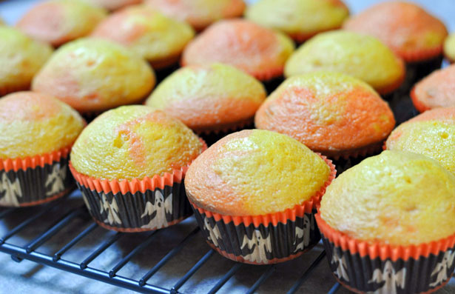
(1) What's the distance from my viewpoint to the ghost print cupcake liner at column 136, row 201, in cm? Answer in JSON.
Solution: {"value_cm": 43.0}
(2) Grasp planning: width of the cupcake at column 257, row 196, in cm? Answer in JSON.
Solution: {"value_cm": 6.5}
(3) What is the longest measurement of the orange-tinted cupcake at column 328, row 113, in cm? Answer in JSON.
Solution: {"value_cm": 7.3}
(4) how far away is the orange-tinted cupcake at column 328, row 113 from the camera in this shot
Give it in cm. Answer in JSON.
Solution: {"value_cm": 44.5}
